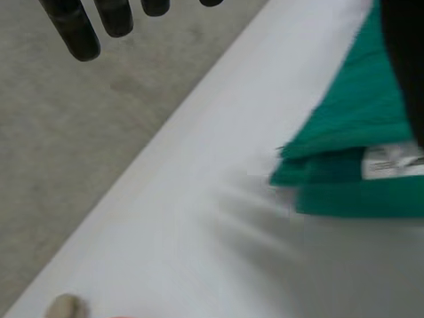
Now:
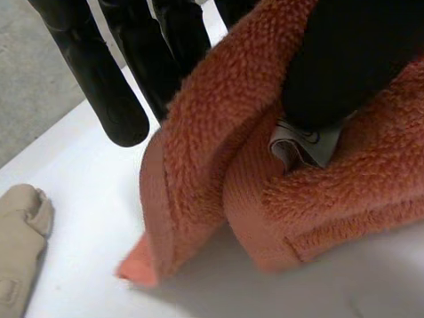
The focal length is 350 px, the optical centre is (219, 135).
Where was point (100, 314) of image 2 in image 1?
out of view
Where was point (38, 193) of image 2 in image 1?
[75, 300]
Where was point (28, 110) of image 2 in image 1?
[64, 209]
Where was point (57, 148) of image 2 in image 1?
[89, 246]
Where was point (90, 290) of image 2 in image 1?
out of view
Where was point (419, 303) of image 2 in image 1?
out of view
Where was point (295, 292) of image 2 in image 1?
out of view
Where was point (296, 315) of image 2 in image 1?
out of view
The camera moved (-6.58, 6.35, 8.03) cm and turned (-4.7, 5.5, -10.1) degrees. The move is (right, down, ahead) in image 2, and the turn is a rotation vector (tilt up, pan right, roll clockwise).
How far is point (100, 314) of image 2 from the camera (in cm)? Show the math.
Same point in image 1: out of view, so can't triangulate
Estimated depth ≈ 15.4 cm
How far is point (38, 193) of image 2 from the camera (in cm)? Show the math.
Same point in image 1: (75, 300)
Lens distortion: small
With the camera's turn undone = (75, 300) rotated by (4.7, -5.5, 10.1) degrees = (14, 243)
Parallax in y = 243 - 193 = 50 px
Pixels from centre = 243 - 135 = 108 px
Depth = (focal length * move down - pixels from centre * move ahead) / parallax = (350 * 6.35 - 108 * 8.03) / 50 = (2222.5 - 867.24) / 50 = 1355.26 / 50 = 27.1 cm
